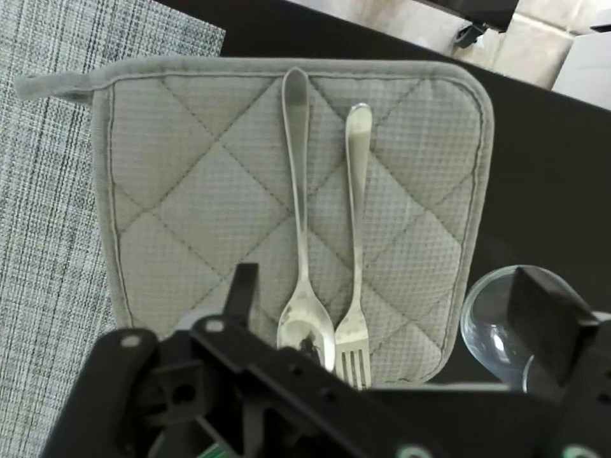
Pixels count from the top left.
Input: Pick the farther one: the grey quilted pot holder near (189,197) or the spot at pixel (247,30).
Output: Probably the spot at pixel (247,30).
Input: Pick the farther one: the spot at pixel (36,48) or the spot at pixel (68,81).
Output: Probably the spot at pixel (36,48).
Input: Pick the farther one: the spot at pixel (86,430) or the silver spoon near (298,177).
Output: Probably the silver spoon near (298,177).
